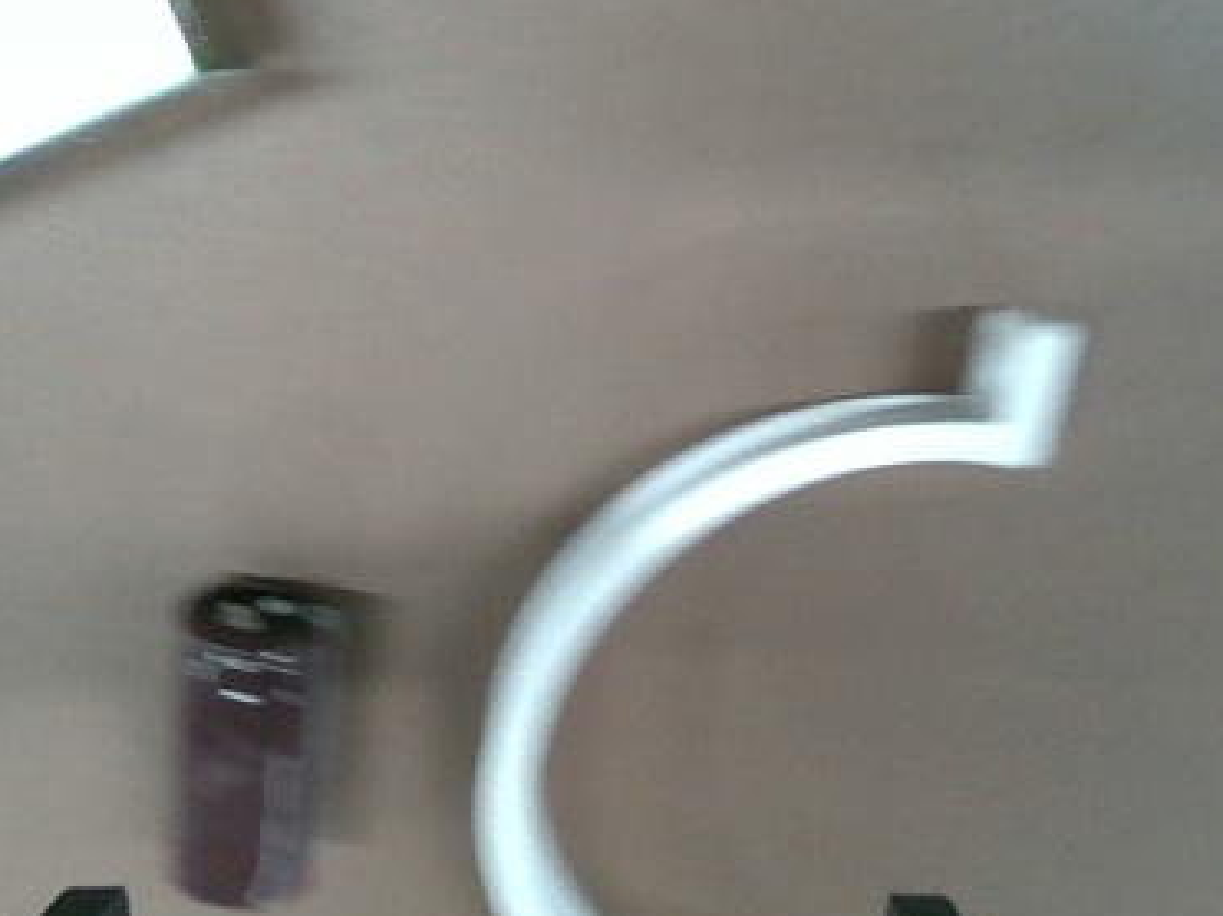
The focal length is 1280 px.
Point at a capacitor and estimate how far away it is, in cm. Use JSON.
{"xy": [255, 743], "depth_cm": 24.4}
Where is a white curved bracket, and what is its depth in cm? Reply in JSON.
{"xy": [522, 762], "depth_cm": 24.9}
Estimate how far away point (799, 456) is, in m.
0.23
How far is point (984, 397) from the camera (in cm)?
23.6
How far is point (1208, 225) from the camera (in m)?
0.23
